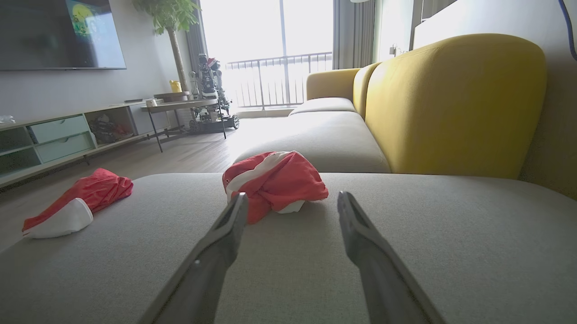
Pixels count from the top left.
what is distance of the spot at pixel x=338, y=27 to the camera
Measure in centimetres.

Looks like 334.7 centimetres.

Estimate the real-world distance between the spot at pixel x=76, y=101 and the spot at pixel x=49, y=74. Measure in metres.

Around 0.301 metres, point to point.

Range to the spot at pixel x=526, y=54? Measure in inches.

It's about 18.7 inches away.

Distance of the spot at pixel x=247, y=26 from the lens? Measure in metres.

I'd estimate 3.764 metres.

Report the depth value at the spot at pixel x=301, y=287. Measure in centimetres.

Approximately 25.3 centimetres.

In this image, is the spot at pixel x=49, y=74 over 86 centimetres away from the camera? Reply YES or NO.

YES.

